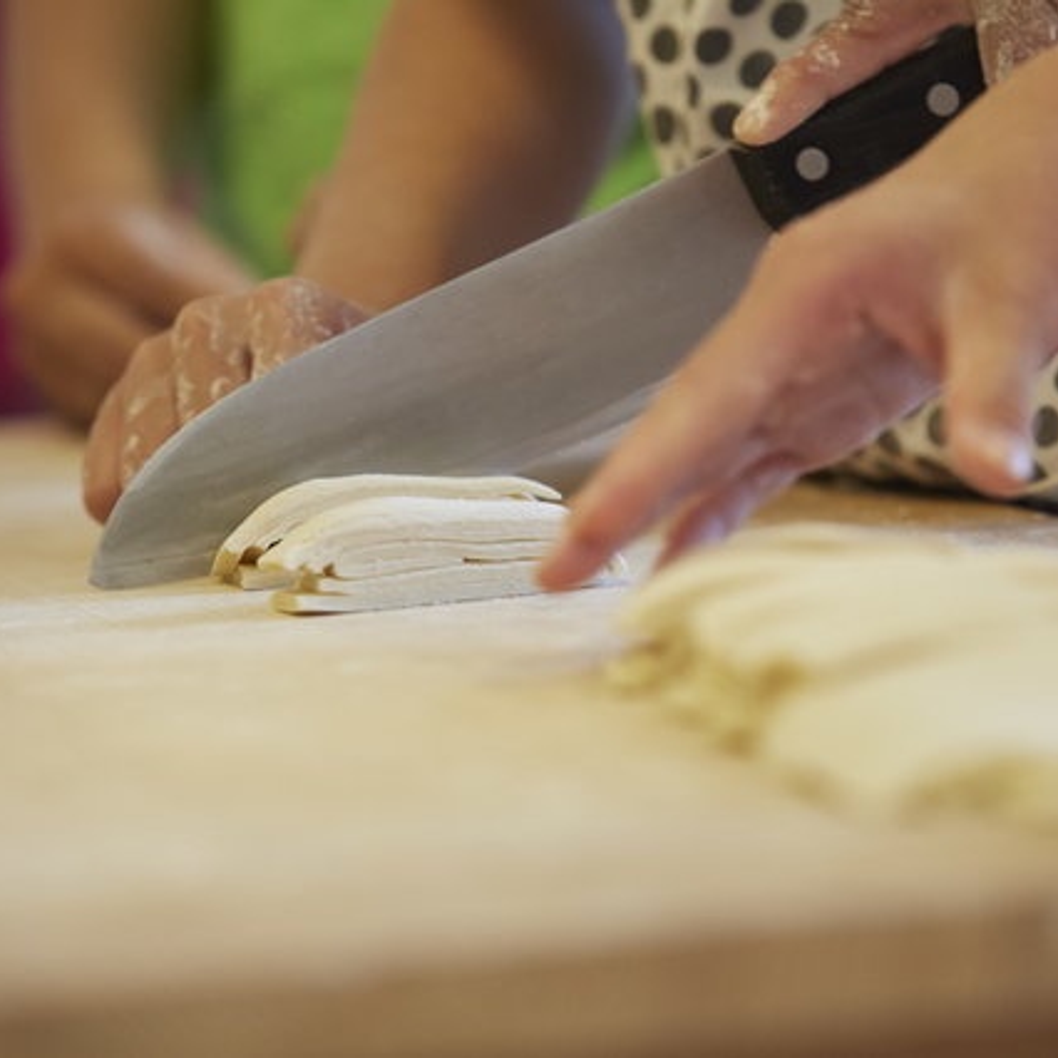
I'm about to grab the chef's knife. How wide is it?
[a] 55 millimetres
[b] 26 millimetres
[c] 119 millimetres
Answer: a
For a two-finger grasp, how wide is the knife handle at (863,130)?
[a] 25 millimetres
[b] 15 millimetres
[c] 9 millimetres
Answer: a
